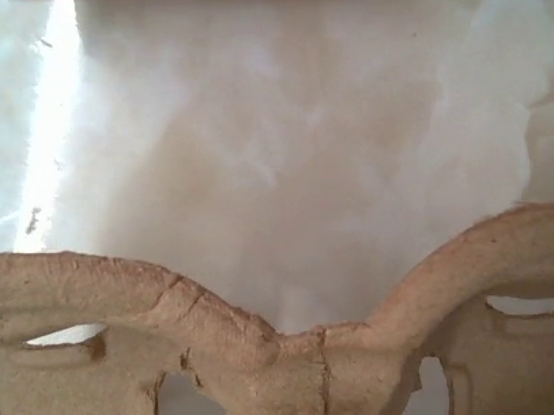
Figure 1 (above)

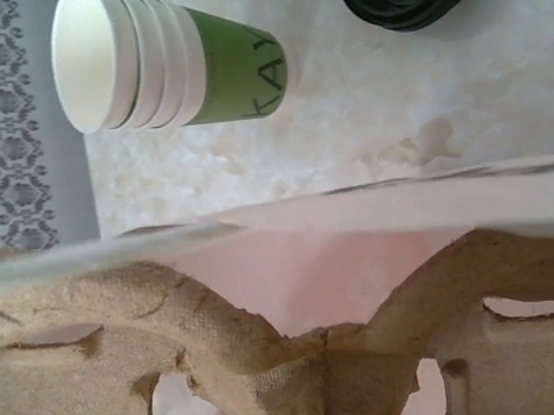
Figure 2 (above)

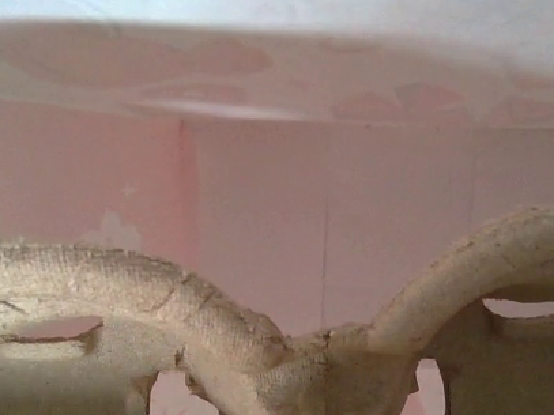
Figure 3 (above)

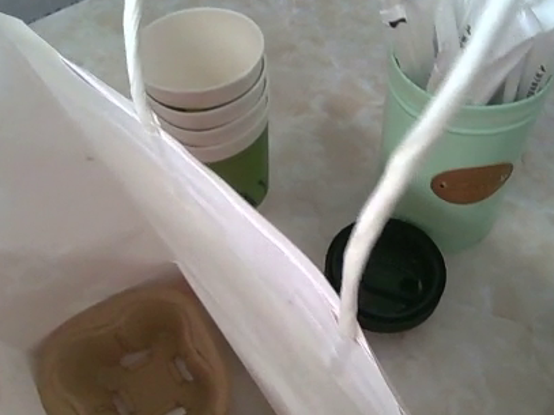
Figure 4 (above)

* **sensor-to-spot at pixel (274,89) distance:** 57.2 cm
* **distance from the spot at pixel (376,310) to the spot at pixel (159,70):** 22.2 cm
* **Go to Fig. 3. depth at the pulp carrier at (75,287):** 8.1 cm
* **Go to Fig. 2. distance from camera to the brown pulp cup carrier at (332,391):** 8.8 cm
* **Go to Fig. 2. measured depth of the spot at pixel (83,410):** 10.8 cm
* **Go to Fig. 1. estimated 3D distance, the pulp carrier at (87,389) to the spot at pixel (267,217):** 7.3 cm
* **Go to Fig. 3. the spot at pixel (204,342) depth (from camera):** 8.5 cm
